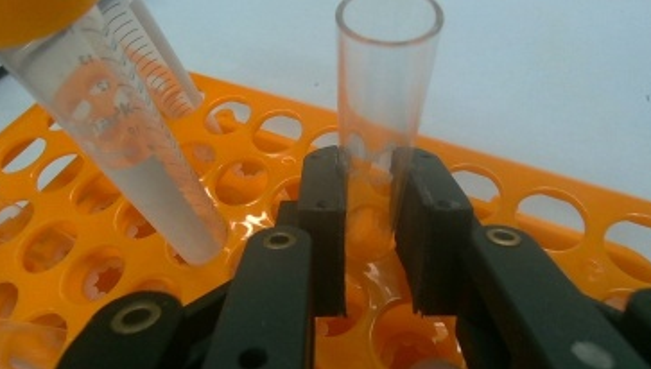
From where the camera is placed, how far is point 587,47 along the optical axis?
204mm

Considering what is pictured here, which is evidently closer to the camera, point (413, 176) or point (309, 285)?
point (309, 285)

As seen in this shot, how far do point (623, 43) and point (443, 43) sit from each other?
93mm

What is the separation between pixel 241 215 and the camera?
119 mm

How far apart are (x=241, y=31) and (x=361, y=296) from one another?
8.79 inches

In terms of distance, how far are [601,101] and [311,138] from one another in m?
0.148

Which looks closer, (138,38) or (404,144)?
(404,144)

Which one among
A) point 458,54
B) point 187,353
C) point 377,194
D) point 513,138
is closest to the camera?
point 187,353

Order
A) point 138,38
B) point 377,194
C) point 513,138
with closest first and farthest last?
point 377,194, point 138,38, point 513,138

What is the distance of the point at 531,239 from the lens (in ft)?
0.235

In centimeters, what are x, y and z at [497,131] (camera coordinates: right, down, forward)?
(8.2, -2.5, 18.1)

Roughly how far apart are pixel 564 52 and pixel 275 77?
16.0 cm

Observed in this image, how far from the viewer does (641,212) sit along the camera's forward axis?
10.0 cm

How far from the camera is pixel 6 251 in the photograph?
0.126m

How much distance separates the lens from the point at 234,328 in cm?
5.4

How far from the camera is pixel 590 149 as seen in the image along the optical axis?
0.548 ft

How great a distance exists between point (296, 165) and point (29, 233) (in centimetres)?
8.9

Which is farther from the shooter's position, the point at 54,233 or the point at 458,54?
the point at 458,54

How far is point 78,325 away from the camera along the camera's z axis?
0.108 meters

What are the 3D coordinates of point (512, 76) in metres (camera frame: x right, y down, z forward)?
(0.098, -0.057, 0.200)

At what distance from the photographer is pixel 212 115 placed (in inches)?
5.93

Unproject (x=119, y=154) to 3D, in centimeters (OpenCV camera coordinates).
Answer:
(-3.9, -0.6, 7.6)

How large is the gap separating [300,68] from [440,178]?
0.164 metres
